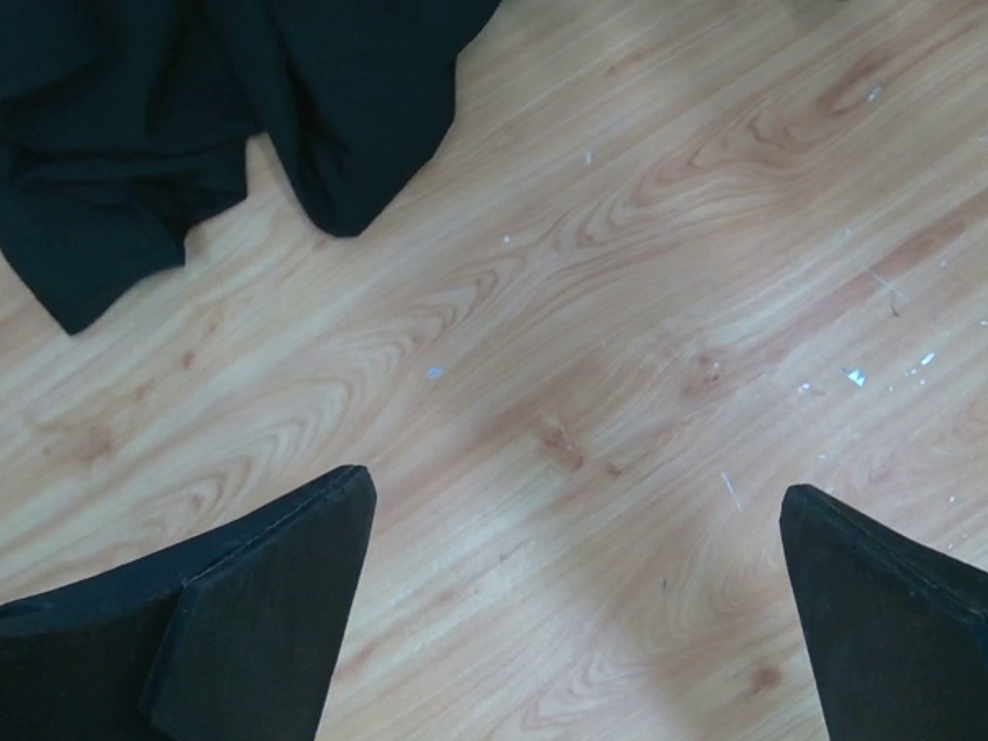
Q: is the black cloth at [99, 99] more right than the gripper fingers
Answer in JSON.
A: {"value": false}
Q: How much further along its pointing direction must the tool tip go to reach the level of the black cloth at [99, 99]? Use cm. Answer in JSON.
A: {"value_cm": 23.3}
